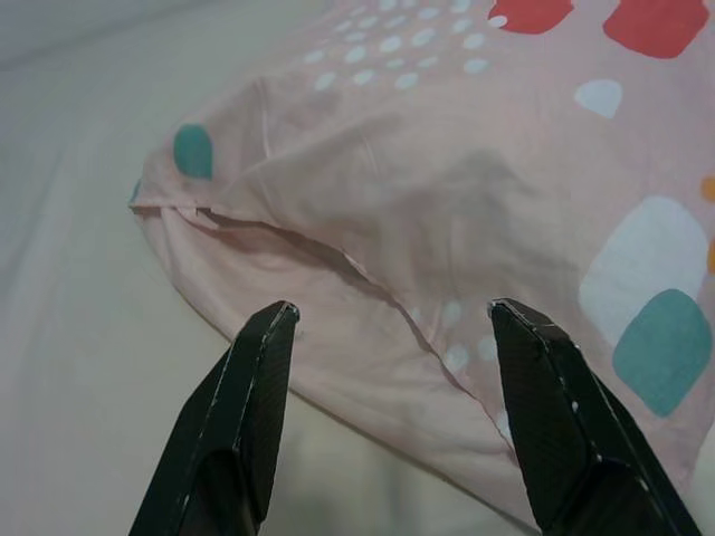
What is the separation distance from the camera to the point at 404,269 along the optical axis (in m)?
0.266

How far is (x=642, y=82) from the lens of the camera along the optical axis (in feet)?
0.767

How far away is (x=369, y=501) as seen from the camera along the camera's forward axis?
0.851 ft

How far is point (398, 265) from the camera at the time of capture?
0.267 meters

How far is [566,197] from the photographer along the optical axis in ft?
0.694

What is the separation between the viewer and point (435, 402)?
0.247 m

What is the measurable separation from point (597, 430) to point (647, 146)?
19.8 cm

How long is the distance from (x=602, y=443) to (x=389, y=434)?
21.0cm

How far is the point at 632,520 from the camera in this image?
0.207 feet

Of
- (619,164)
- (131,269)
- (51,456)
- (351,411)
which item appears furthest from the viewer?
(131,269)

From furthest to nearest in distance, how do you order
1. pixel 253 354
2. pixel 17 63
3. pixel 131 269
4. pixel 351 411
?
1. pixel 17 63
2. pixel 131 269
3. pixel 351 411
4. pixel 253 354

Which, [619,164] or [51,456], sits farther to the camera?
[51,456]

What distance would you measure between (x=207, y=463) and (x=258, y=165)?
265mm

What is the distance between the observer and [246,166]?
322mm

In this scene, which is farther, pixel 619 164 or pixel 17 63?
pixel 17 63

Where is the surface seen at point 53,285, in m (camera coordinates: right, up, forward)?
(-0.278, -0.016, 0.403)

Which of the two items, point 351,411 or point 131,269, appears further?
point 131,269

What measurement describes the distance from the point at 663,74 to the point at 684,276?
0.370 feet

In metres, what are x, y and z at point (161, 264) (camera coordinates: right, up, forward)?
(-0.172, 0.003, 0.386)

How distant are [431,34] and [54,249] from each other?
0.395 meters

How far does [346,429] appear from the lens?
281 mm

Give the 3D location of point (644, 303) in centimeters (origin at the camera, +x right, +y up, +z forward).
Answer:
(12.4, -1.6, 19.9)

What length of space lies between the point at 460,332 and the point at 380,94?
5.65 inches
